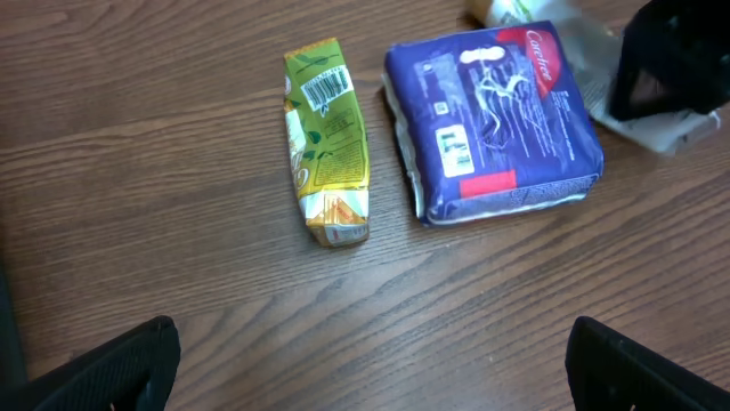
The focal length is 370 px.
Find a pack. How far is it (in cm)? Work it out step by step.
Position in the image: (492, 114)
Opposite edges: (397, 139), (583, 106)
Apparent size = √((583 - 397)² + (139 - 106)²) = 189 px
True size ≈ 12.7 cm
Depth = focal length · true size / apparent size = 370 · 12.7 / 189 = 24.9 cm
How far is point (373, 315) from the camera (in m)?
0.26
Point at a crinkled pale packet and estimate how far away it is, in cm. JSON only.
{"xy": [668, 129], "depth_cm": 27.6}
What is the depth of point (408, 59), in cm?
25.6
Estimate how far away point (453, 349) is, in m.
0.26
